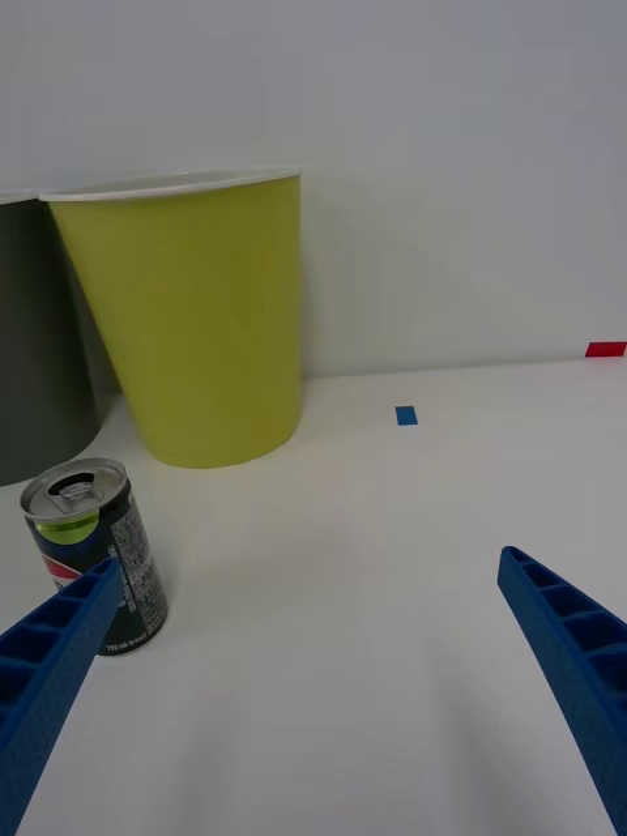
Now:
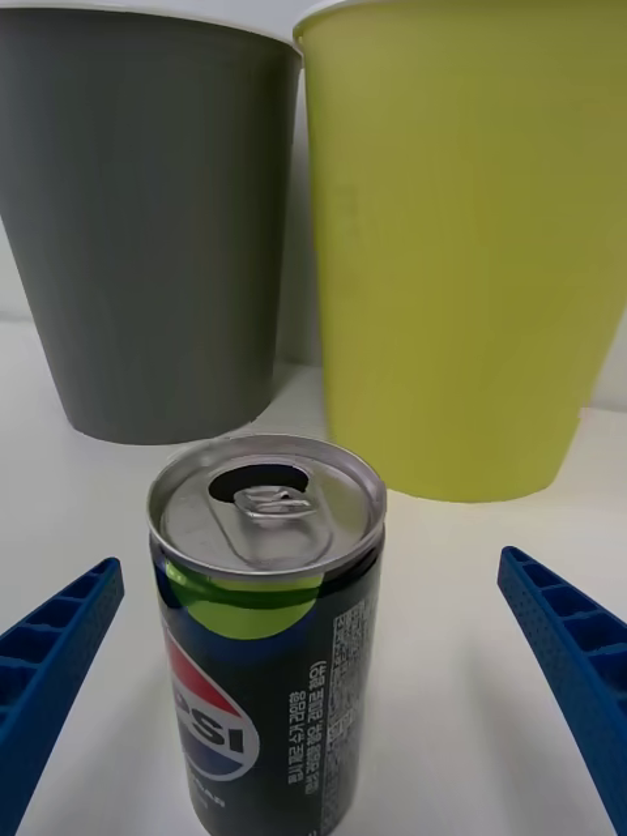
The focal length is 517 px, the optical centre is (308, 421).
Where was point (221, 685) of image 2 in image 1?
[72, 567]
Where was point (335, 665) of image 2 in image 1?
[119, 546]
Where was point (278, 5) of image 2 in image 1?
[27, 135]
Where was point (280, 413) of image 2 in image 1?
[109, 433]
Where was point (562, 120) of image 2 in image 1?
[204, 250]
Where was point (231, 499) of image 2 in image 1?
[58, 493]
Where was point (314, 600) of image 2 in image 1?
[97, 520]
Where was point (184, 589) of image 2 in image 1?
[43, 530]
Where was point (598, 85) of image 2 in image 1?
[215, 232]
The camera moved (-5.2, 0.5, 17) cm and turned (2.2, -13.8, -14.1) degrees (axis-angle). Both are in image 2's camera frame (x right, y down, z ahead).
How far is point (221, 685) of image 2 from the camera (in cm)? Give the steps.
Match in image 1: (72, 567)
Lens distortion: small
With the camera's turn undone = (72, 567) rotated by (-2.2, 13.8, 14.1) degrees = (180, 533)
Shift in y = 533 - 685 = -152 px
Pixels from centre = 533 - 421 = 112 px
Depth = (focal length · move down - pixels from centre · move ahead) / shift = (517 · 0.5 - 112 · 17) / (-152) = (258.5 - 1904) / (-152) = -1645.5 / (-152) = 10.8 cm
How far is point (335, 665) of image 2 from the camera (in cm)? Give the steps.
Match in image 1: (119, 546)
Lens distortion: small
With the camera's turn undone = (119, 546) rotated by (-2.2, 13.8, 14.1) degrees = (224, 526)
Shift in y = 526 - 665 = -139 px
Pixels from centre = 526 - 421 = 105 px
Depth = (focal length · move down - pixels from centre · move ahead) / shift = (517 · 0.5 - 105 · 17) / (-139) = (258.5 - 1785) / (-139) = -1526.5 / (-139) = 11.0 cm
